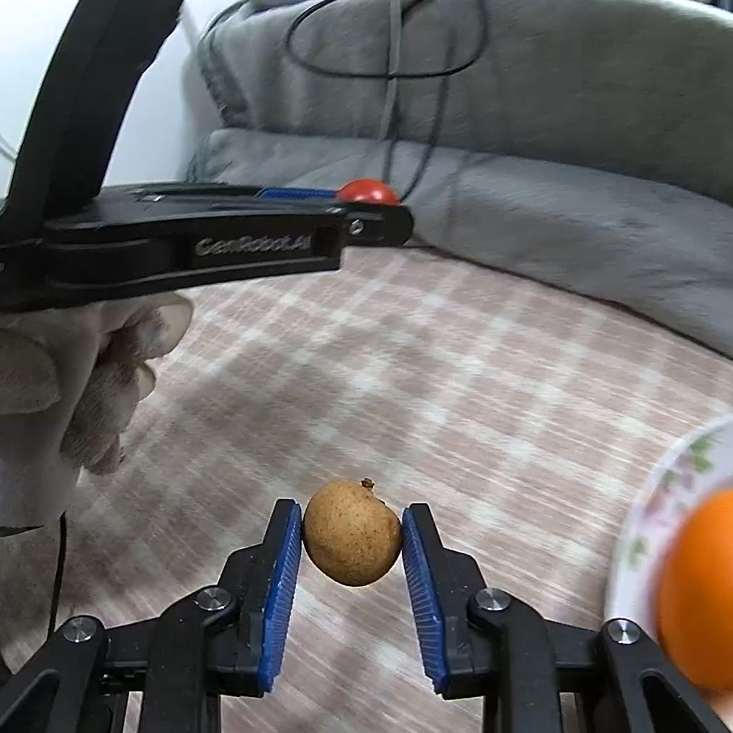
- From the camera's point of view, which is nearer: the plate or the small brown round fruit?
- The small brown round fruit.
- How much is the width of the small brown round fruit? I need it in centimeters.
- 2.4 cm.
